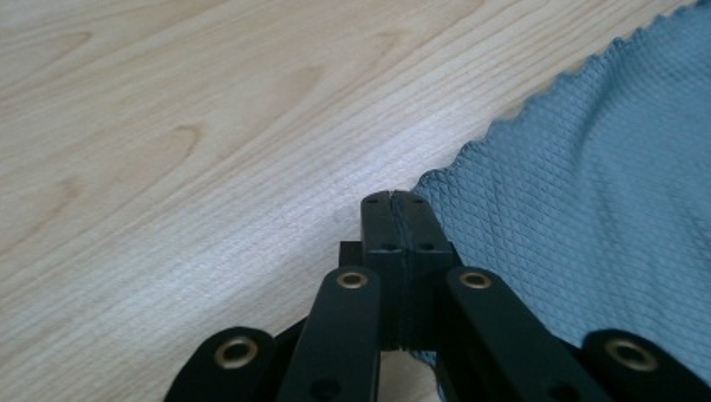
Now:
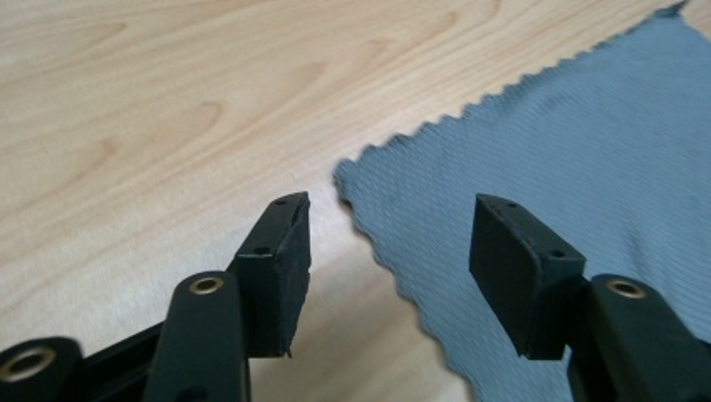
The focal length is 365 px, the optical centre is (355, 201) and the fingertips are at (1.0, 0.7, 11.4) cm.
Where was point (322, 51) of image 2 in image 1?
[320, 50]
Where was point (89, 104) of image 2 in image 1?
[49, 136]
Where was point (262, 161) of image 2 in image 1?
[246, 199]
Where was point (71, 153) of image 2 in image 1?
[27, 199]
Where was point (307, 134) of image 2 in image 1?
[301, 162]
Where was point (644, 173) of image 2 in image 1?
out of view
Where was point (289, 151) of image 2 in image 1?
[278, 184]
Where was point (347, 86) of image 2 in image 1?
[350, 95]
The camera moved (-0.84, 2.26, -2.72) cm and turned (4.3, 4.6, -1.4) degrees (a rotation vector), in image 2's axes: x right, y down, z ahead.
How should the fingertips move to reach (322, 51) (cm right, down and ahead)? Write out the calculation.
Same point in image 1: (320, 50)
Lens distortion: small
Corrected for the turn = (320, 50) rotated by (-4.3, -4.6, 1.4) degrees = (295, 79)
Parallax in y = 79 - 51 = 28 px
Pixels from centre = 79 - 201 = -122 px
Depth = (focal length × move down - pixels from centre × move ahead) / parallax = (365 × 2.26 - (-122) × (-2.72)) / 28 = (824.9 - 331.84) / 28 = 493.06 / 28 = 17.6 cm
Right of the camera = (x - centre x) × depth / focal length = (322 - 355) × 17.6 / 365 = -1.6 cm
Down from the camera = (y - centre y) × depth / focal length = (51 - 201) × 17.6 / 365 = -7.2 cm
From the fingertips = (right, down, depth) - fingertips = (-1.6, -7.2, 17.6) - (1.0, 0.7, 11.4) = (-2.6, -7.9, 6.2) cm
Would the fingertips close on that exact spot? no
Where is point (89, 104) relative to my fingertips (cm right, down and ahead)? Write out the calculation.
Same point in image 1: (49, 136)
Lens distortion: small
Corrected for the turn = (49, 136) rotated by (-4.3, -4.6, 1.4) degrees = (1, 152)
Parallax in x = 1 - 89 = -88 px
Pixels from centre = 1 - 355 = -354 px
Depth = (focal length × move right - pixels from centre × move ahead) / parallax = (365 × (-0.84) - (-354) × (-2.72)) / (-88) = (-306.6 - 962.88) / (-88) = -1269.48 / (-88) = 14.4 cm
Right of the camera = (x - centre x) × depth / focal length = (89 - 355) × 14.4 / 365 = -10.5 cm
Down from the camera = (y - centre y) × depth / focal length = (104 - 201) × 14.4 / 365 = -3.8 cm
From the fingertips = (right, down, depth) - fingertips = (-10.5, -3.8, 14.4) - (1.0, 0.7, 11.4) = (-11.5, -4.5, 3.0) cm
Would the fingertips close on that exact spot? no
